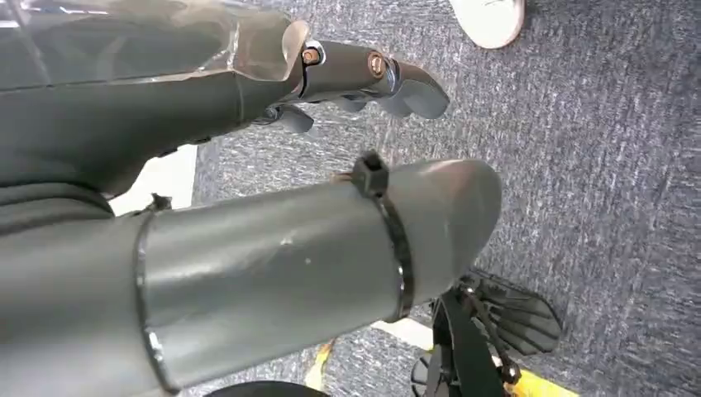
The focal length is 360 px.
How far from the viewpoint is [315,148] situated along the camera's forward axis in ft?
2.618

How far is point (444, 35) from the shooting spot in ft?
1.986

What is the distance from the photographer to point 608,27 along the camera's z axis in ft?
1.554

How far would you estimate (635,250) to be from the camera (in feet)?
1.533

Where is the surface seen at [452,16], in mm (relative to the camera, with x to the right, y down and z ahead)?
(162, -311, 597)

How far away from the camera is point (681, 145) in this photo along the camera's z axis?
0.437 m

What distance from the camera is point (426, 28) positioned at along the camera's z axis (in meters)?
0.623

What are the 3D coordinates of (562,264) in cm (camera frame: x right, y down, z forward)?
(30.2, 9.4, 51.6)

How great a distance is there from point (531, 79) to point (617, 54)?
10.6 cm

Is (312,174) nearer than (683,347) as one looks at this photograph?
No

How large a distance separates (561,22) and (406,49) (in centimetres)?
25.1

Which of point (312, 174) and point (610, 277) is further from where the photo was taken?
point (312, 174)

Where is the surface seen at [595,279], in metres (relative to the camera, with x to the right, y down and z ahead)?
(0.336, 0.112, 0.494)

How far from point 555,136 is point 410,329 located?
1.368ft

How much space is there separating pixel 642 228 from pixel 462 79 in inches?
13.30

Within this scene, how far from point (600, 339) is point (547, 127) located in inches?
12.25

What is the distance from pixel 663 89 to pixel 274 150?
732 mm

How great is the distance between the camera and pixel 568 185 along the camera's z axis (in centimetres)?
50.9

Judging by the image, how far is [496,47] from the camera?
21.74 inches

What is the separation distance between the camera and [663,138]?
0.447 m
